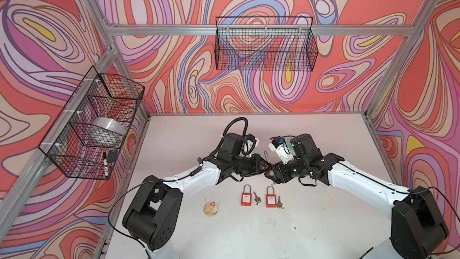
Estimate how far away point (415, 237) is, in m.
0.441
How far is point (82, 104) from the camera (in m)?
0.741
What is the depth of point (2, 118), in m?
0.533
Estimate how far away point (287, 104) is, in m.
1.246
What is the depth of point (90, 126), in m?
0.701
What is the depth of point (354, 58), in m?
1.058
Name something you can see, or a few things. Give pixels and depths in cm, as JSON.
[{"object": "beige round badge", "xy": [210, 208], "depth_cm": 89.9}, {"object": "side black wire basket", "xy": [88, 138], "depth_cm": 73.3}, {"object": "back black wire basket", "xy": [266, 43], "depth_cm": 99.8}]
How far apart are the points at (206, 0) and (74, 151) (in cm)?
68.7
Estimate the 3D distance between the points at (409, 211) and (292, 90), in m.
0.838
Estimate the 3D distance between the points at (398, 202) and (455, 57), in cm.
61.9
